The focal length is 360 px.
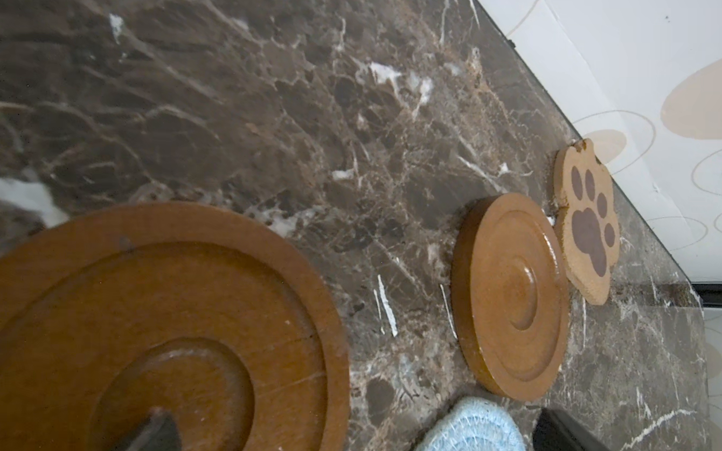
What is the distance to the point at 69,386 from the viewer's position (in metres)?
0.082

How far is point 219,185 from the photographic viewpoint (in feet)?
0.385

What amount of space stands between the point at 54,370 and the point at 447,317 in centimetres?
15.2

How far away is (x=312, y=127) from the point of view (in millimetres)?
143

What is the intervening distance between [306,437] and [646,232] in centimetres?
45.3

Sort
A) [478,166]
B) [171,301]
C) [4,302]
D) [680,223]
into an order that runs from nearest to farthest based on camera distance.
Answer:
1. [4,302]
2. [171,301]
3. [478,166]
4. [680,223]

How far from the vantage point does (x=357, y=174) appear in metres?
0.155

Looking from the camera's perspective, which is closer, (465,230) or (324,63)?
(324,63)

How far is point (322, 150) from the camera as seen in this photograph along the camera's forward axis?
14.4 cm

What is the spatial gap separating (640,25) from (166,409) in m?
0.359

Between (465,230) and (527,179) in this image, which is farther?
(527,179)

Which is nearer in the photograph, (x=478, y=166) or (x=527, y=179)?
(x=478, y=166)

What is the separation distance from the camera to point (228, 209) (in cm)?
10.7

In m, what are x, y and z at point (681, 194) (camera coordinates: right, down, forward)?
(0.373, -0.034, 0.427)

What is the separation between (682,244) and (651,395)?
0.262 metres

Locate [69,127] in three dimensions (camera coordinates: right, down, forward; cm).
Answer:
(-7.6, -2.4, 9.4)

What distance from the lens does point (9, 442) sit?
0.248ft

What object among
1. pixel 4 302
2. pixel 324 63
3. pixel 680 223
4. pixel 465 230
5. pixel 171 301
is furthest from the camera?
pixel 680 223

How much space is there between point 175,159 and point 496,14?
267 mm

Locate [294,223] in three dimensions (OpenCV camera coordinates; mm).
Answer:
(-25, -1, 133)

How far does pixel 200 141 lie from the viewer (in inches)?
4.52

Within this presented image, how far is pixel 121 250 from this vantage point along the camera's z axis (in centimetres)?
8.9

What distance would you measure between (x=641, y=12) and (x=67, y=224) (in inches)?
13.82
